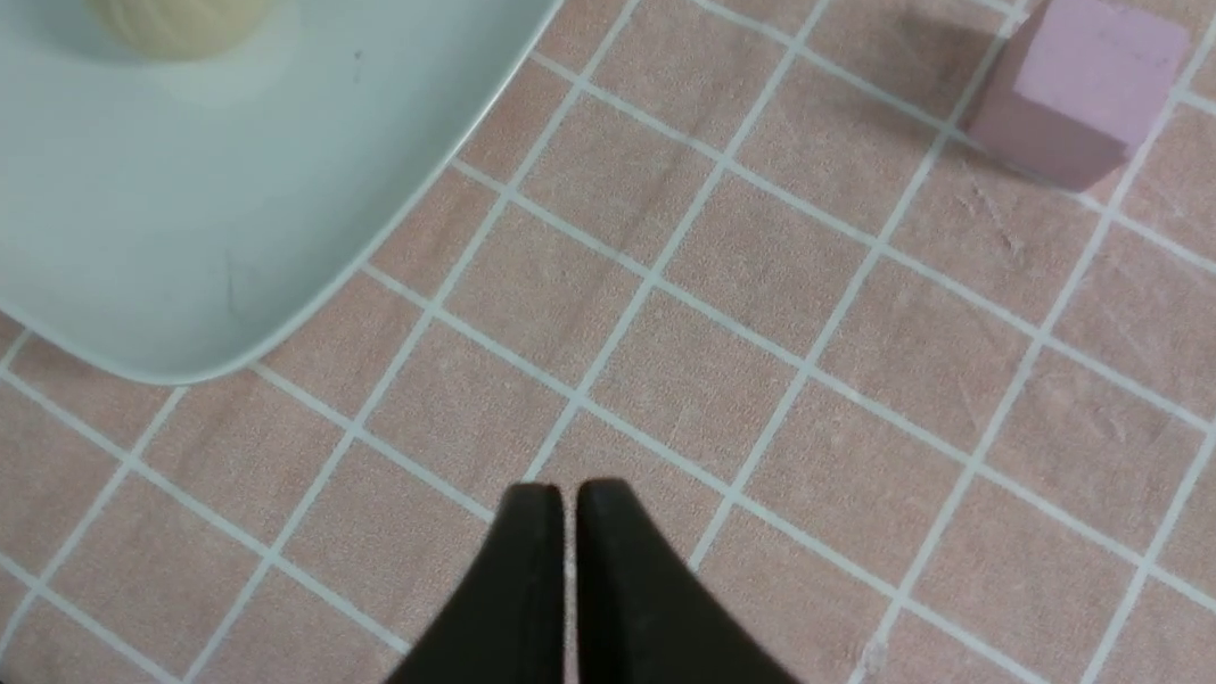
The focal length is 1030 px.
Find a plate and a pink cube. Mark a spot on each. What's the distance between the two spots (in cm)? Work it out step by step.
Plate: at (153, 202), depth ≈ 29.7 cm
Pink cube: at (1094, 54), depth ≈ 25.8 cm
Gap in the image plane ≈ 25.0 cm
Depth gap = 29.7 - 25.8 = 3.9 cm
Distance = √(gap in the image plane² + depth gap²) = √(25.0² + 3.9²) = 25.3 cm
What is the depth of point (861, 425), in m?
0.276
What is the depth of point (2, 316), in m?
0.298
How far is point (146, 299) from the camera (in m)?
0.291
